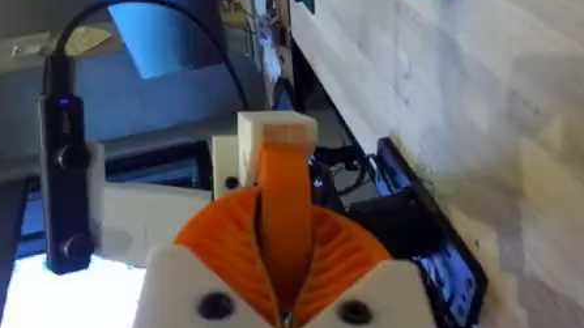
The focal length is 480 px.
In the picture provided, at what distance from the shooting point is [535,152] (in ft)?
0.962

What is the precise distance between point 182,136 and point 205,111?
24.5 cm

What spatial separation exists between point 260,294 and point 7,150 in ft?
11.741

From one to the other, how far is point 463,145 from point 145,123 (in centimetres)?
315.0

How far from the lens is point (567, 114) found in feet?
0.854

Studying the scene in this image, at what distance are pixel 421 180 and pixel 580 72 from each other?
231 millimetres

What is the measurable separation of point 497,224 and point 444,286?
112 mm

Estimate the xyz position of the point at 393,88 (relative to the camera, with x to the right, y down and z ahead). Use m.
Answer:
(0.103, -0.077, 0.492)

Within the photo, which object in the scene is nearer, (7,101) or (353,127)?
(353,127)

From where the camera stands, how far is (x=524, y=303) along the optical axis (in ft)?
1.103

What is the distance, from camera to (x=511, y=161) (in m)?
0.319

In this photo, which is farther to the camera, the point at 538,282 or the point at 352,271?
the point at 538,282

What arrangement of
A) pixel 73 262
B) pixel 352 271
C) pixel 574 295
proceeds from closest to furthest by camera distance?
pixel 352 271 < pixel 574 295 < pixel 73 262

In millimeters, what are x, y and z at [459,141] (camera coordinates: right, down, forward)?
(131, -17, 380)

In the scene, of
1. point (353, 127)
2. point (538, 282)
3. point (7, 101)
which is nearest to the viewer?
point (538, 282)

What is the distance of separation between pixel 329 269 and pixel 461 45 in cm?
26.5

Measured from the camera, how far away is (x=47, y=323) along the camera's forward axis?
191.3 centimetres

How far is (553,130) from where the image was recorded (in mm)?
274

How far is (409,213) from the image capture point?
0.452 metres

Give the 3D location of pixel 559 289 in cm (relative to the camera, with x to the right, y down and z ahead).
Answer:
(16.4, 7.7, 29.6)

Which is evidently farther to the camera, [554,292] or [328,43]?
[328,43]

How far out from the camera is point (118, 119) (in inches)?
127.74

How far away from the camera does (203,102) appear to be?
3389mm
